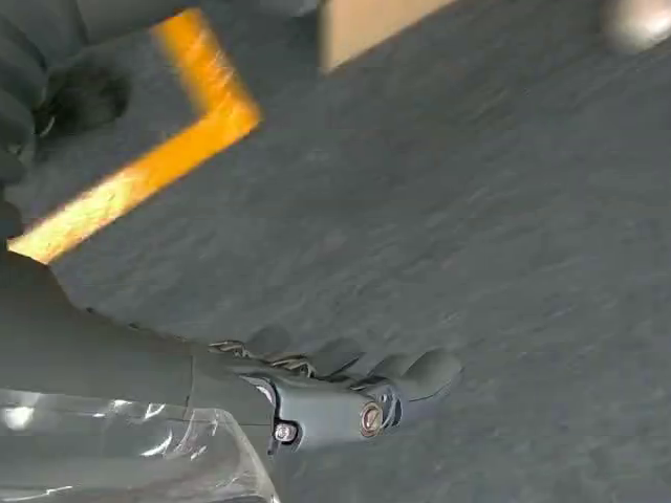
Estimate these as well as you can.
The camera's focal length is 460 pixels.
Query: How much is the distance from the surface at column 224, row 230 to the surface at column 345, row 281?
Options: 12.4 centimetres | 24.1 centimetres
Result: 24.1 centimetres
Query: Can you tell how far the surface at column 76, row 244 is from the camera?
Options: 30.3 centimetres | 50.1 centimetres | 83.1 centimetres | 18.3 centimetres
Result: 83.1 centimetres
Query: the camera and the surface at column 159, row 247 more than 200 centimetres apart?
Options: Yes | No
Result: No
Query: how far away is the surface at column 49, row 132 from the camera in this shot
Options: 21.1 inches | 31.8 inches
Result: 31.8 inches
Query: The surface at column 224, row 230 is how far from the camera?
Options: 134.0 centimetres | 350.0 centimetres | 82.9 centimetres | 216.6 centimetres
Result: 82.9 centimetres
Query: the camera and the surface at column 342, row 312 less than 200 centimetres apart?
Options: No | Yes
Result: Yes
